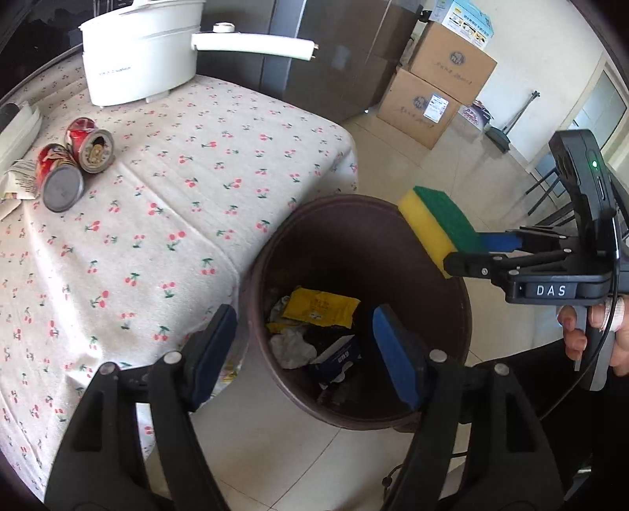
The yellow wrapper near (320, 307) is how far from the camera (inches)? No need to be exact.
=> 16
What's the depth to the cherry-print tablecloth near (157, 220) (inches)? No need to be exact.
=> 7
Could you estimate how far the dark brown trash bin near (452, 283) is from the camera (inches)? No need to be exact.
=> 11
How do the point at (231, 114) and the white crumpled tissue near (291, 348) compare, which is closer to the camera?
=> point at (231, 114)
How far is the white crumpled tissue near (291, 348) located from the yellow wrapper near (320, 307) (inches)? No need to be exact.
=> 3
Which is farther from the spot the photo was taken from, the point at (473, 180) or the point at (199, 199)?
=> point at (473, 180)
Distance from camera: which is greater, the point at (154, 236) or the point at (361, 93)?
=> point at (361, 93)
